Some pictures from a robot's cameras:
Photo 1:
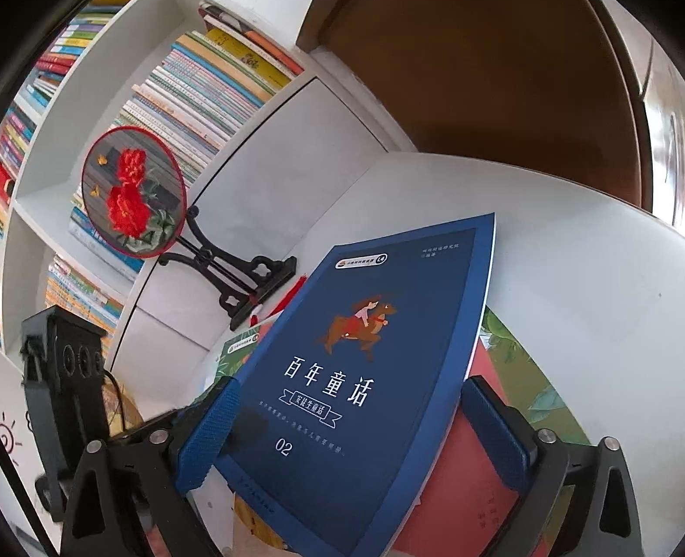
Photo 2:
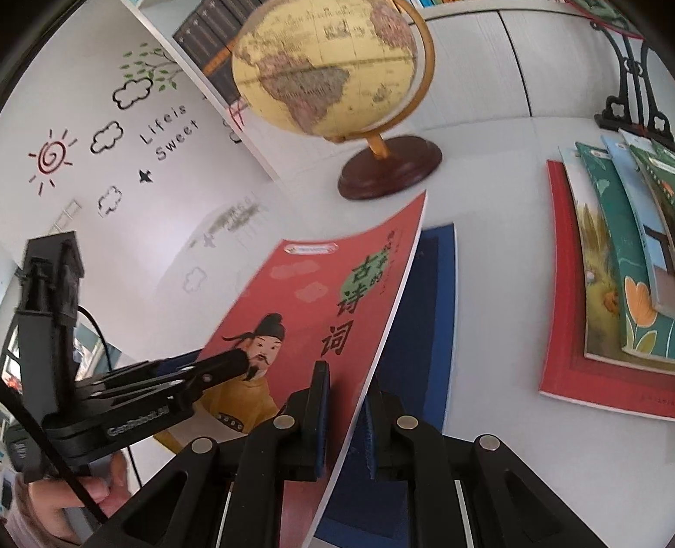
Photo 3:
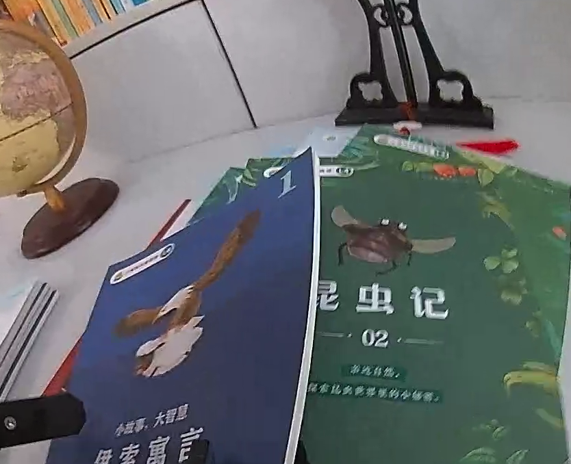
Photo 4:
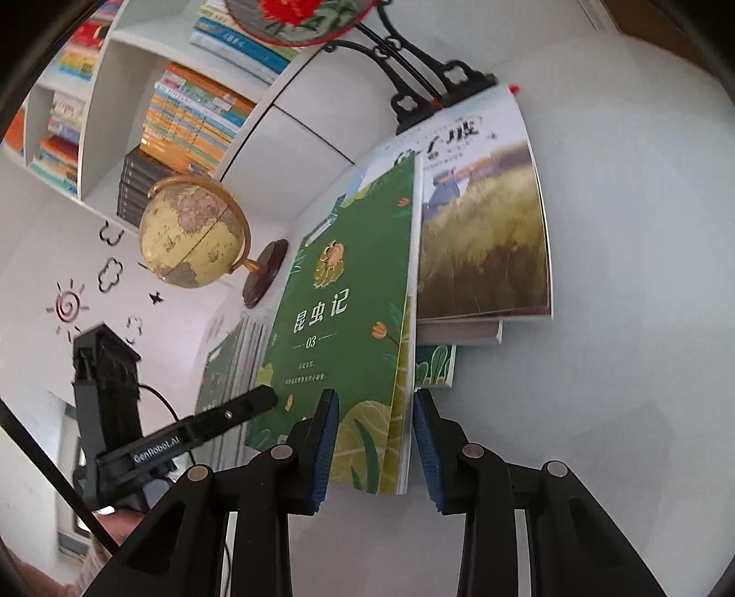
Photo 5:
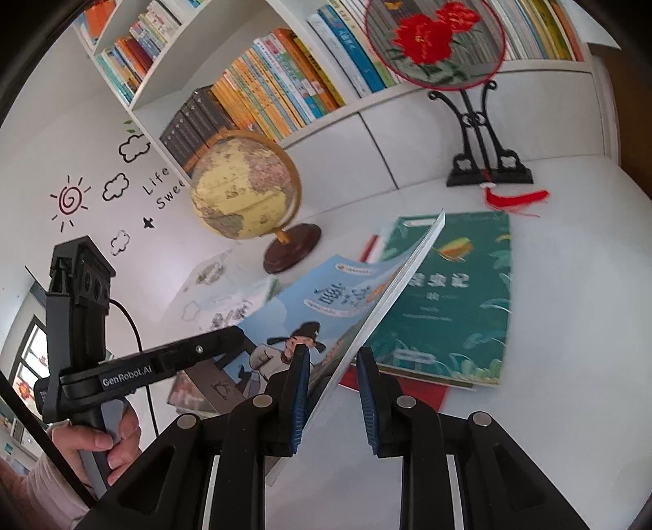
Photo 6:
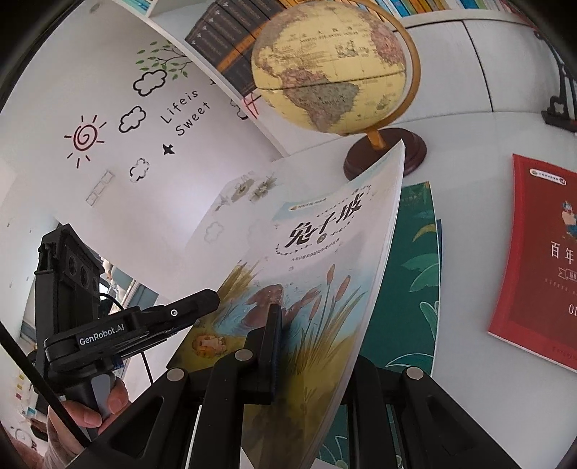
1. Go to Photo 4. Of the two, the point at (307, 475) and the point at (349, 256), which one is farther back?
The point at (349, 256).
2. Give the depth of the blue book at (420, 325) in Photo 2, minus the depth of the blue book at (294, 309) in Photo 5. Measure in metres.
-0.067 meters.
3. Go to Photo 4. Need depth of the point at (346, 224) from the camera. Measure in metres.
0.217 meters.
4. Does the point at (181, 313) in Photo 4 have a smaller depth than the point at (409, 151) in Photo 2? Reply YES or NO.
NO.
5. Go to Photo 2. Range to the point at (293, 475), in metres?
0.060 meters.
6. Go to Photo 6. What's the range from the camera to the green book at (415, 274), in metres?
0.133 meters.
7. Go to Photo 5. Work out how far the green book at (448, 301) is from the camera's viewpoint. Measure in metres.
0.224 meters.
